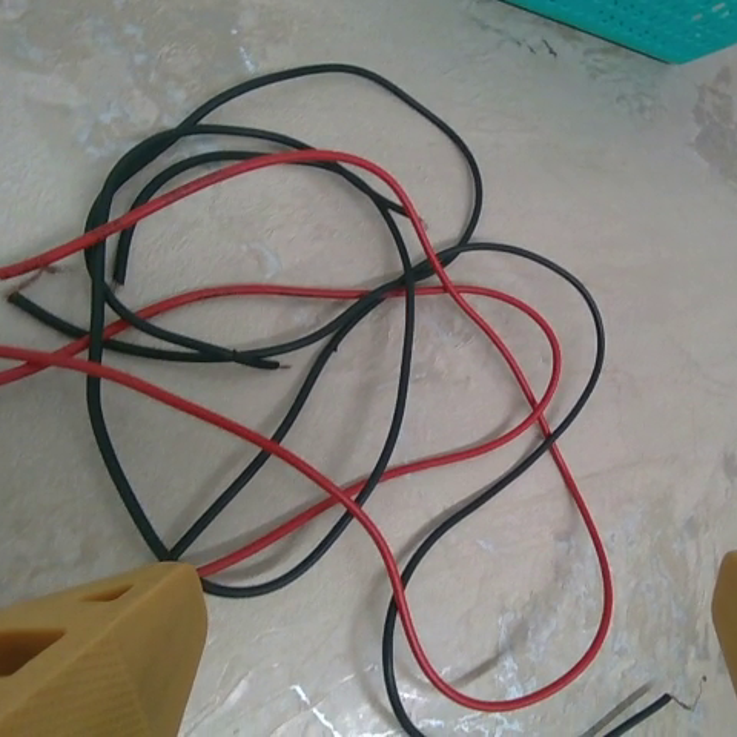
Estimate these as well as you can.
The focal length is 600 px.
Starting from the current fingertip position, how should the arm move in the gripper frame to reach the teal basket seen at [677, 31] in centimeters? Right: 13.3 cm, up: 9.5 cm, forward: 33.6 cm.
